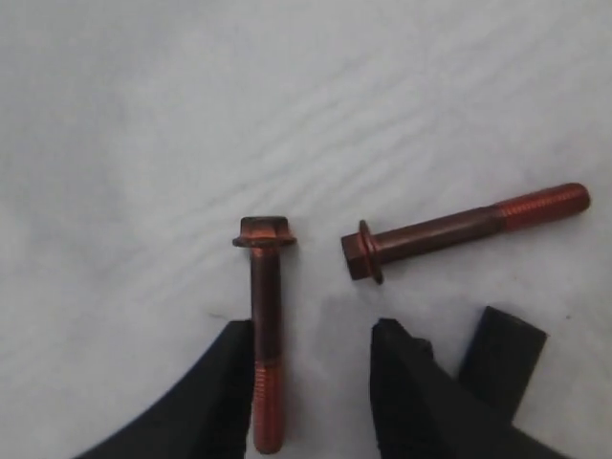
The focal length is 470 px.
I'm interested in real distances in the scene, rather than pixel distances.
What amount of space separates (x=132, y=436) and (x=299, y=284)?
100mm

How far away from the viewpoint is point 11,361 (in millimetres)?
177

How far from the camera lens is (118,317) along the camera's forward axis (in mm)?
172

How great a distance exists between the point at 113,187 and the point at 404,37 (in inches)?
4.73

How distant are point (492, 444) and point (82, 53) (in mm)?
189

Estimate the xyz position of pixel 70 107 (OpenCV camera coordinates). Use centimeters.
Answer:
(-9.3, -4.0, 18.1)

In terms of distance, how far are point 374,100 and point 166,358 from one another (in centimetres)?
11.8

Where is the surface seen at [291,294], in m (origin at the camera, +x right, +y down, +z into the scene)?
(-0.007, 0.030, 0.163)

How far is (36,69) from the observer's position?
0.606ft

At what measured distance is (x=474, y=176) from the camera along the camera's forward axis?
0.157 metres

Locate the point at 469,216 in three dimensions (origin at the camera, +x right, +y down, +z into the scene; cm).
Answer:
(5.0, 0.2, 14.8)

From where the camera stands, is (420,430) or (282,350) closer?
(420,430)

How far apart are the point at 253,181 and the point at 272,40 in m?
0.052

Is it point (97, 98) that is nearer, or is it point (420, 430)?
point (420, 430)

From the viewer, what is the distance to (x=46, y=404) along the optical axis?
17.4 centimetres

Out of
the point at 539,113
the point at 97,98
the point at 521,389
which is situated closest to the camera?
the point at 521,389

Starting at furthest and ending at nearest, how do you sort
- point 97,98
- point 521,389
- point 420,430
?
point 97,98, point 521,389, point 420,430

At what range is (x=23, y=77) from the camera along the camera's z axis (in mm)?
185

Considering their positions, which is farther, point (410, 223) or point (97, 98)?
point (97, 98)

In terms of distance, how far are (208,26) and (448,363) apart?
0.148 metres

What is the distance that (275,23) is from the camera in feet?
0.564

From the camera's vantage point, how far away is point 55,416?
173 mm

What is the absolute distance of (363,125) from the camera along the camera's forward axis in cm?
16.4
